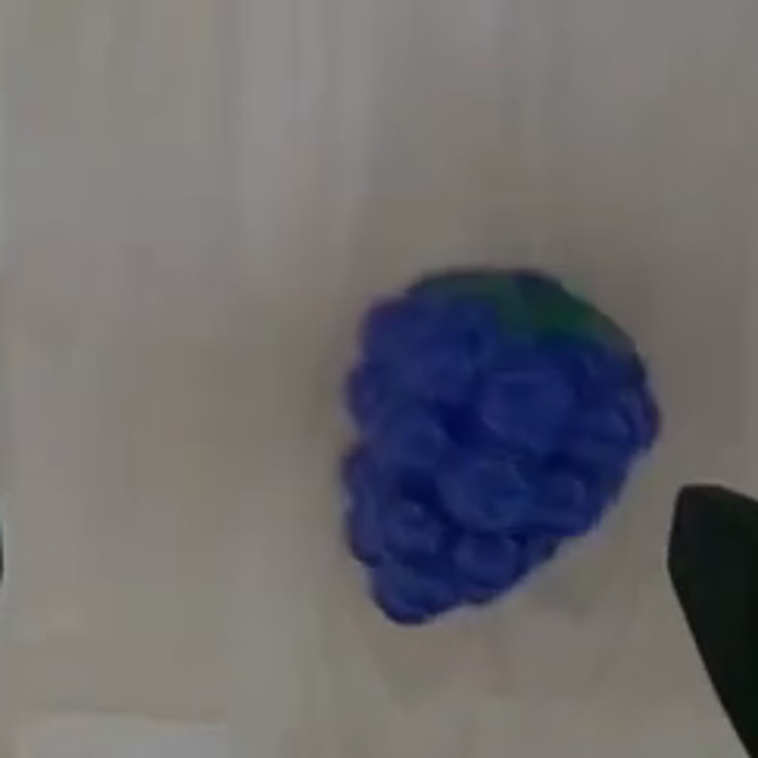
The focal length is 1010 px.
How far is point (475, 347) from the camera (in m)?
0.16
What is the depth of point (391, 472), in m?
0.17
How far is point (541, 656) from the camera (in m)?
0.21
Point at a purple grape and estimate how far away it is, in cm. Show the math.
Position in the image: (497, 432)
Edge pixels: (344, 475), (647, 379)
Apparent size = sqrt((647 - 344)^2 + (475 - 379)^2) = 318 px
Real size: about 5.4 cm
Depth = focal length * real size / apparent size = 1010 * 5.4 / 318 = 17.2 cm
